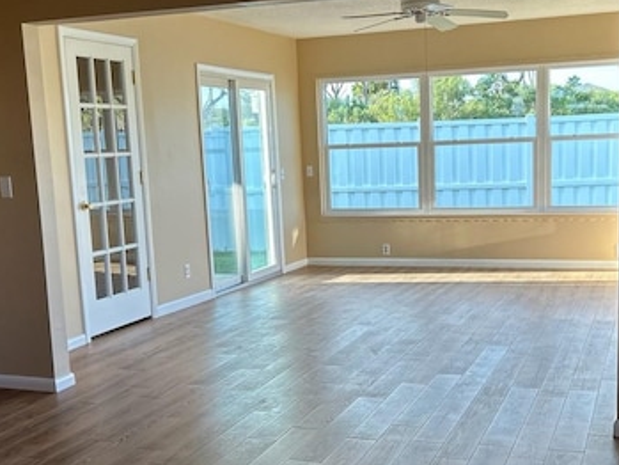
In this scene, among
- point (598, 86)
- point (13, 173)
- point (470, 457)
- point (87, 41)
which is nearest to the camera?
point (470, 457)

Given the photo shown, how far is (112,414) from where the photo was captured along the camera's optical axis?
430 cm

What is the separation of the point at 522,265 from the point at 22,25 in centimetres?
567

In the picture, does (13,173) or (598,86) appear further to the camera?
(598,86)

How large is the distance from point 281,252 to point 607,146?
3666 millimetres

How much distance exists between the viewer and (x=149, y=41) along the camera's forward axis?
6713 millimetres

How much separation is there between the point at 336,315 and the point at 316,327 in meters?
0.46

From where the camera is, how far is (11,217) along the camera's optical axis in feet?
15.7

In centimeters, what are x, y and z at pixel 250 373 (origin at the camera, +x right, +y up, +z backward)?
(-36, -88, -493)

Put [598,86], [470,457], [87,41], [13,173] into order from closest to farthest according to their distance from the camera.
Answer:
[470,457] < [13,173] < [87,41] < [598,86]

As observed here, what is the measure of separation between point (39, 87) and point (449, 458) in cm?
311

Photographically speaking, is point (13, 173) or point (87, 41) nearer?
point (13, 173)

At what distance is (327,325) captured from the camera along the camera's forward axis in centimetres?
615

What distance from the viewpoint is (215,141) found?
25.4 ft

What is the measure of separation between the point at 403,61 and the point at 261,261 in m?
2.70

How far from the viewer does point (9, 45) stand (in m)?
4.64

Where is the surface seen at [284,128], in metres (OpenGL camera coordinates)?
(-0.27, 1.16, -9.03)

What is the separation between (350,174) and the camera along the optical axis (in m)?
9.30

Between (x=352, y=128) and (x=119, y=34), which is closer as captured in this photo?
(x=119, y=34)

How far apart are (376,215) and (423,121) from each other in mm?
1185

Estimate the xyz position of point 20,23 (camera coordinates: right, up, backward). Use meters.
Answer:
(-1.60, 1.15, -4.60)

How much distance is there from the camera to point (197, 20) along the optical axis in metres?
7.32

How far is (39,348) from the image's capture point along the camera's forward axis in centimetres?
479
